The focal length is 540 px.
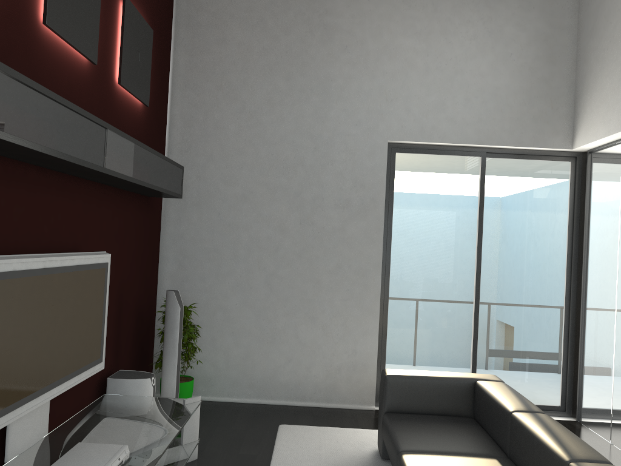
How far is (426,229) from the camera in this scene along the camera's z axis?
5510 mm

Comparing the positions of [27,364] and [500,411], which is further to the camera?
[500,411]

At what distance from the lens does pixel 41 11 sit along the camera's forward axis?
2.99 m

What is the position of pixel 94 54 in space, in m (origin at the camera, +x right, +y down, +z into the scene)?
(-1.43, -1.18, 3.57)

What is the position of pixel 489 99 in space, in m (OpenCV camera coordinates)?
(1.80, -1.34, 5.42)

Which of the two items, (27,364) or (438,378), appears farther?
(438,378)

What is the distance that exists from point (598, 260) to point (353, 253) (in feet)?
7.61

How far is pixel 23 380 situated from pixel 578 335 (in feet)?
16.2

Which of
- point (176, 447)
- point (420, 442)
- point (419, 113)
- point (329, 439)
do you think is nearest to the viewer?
point (420, 442)

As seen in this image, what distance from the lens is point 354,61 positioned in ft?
17.9

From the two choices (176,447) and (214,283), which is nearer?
(176,447)

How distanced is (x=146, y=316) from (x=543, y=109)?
4.41 metres

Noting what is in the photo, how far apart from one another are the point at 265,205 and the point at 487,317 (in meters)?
2.54

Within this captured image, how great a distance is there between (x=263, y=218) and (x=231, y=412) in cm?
189

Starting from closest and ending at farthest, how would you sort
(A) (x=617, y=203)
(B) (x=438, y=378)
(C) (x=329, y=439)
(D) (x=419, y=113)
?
(B) (x=438, y=378) < (C) (x=329, y=439) < (A) (x=617, y=203) < (D) (x=419, y=113)

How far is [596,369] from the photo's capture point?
504 cm

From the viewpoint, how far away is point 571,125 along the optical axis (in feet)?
17.7

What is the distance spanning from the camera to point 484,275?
552 centimetres

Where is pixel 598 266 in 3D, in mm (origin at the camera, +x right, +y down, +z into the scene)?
(2730, 319, 5091)

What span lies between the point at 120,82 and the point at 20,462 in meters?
2.64

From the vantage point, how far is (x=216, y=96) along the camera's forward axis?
546 centimetres

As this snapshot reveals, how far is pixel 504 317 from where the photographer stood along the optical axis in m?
5.51

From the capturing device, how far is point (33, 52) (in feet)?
9.58
